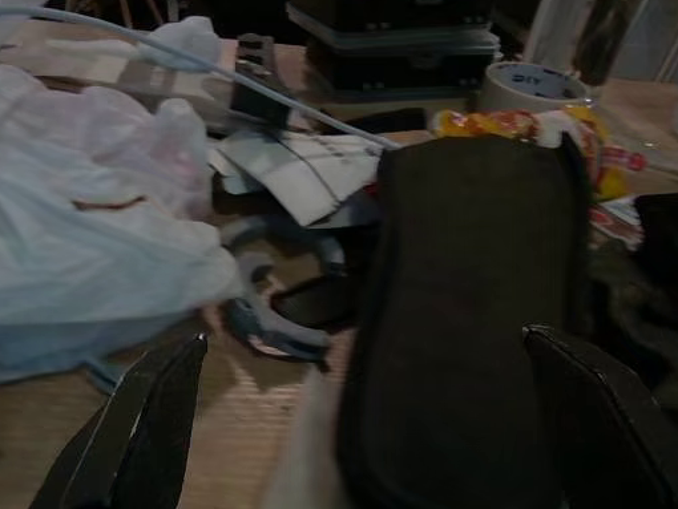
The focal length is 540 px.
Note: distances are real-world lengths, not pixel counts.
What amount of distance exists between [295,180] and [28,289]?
162mm

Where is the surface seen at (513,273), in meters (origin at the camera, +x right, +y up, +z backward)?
(0.069, -0.007, -0.217)

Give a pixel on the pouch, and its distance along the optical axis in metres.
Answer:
[468, 343], 0.183 metres

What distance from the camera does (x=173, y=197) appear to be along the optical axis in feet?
0.883

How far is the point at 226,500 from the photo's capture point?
0.582 ft

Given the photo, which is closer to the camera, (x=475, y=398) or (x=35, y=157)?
(x=475, y=398)

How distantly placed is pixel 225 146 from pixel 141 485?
11.29 inches

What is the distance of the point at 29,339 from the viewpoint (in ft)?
0.656

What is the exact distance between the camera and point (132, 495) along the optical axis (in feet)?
0.223

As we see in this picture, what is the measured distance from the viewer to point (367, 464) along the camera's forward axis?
14.3 cm

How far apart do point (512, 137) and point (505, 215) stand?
81mm

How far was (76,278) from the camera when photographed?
7.61 inches

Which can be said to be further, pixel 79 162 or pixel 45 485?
pixel 79 162

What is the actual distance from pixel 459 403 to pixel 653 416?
90mm

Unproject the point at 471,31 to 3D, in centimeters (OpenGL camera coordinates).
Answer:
(12.2, 20.6, -50.8)

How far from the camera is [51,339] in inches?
7.94

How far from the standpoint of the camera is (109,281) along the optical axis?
199 mm

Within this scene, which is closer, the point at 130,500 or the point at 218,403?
the point at 130,500
